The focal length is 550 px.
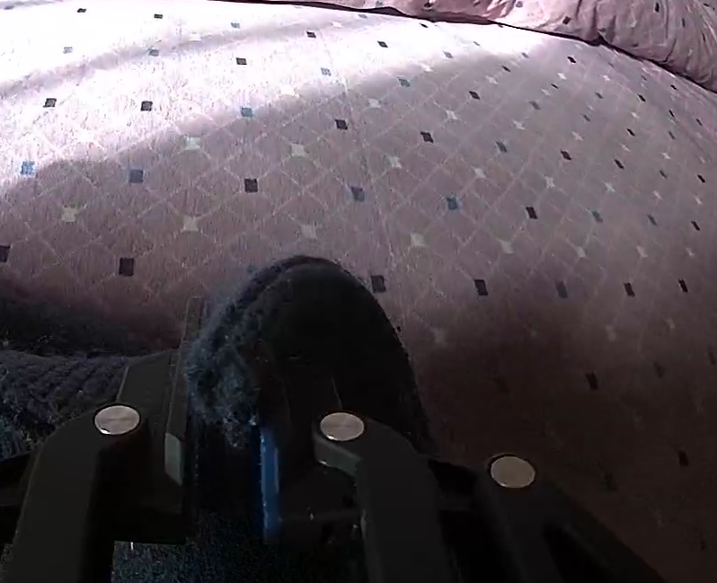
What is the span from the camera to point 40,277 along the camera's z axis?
0.620 ft

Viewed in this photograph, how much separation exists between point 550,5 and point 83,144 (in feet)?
1.348

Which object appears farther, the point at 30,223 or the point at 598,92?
the point at 598,92

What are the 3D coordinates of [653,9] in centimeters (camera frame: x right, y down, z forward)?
(30.9, -24.8, 44.2)

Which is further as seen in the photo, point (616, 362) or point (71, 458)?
point (616, 362)

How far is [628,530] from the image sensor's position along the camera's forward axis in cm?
21.3

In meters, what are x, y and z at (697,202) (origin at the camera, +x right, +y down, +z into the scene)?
(0.267, -0.051, 0.369)

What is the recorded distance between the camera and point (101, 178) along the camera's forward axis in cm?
22.4

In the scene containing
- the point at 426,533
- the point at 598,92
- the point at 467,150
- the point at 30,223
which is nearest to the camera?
the point at 426,533

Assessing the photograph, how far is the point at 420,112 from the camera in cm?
32.1

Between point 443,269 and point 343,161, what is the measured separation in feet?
0.246

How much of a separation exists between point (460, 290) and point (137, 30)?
243 millimetres

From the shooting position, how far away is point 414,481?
0.075 m

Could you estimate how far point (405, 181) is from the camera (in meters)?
0.281

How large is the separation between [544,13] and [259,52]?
0.285m

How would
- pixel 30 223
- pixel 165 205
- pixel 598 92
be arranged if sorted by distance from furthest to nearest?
1. pixel 598 92
2. pixel 165 205
3. pixel 30 223

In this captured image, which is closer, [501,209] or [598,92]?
[501,209]

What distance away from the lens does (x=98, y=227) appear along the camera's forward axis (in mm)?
210

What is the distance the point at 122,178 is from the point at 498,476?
0.210 meters

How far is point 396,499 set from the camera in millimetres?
72

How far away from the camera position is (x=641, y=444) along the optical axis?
23.9 cm

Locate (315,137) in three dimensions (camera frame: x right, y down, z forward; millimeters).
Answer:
(-21, -79, 280)

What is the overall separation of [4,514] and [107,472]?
0.017 metres
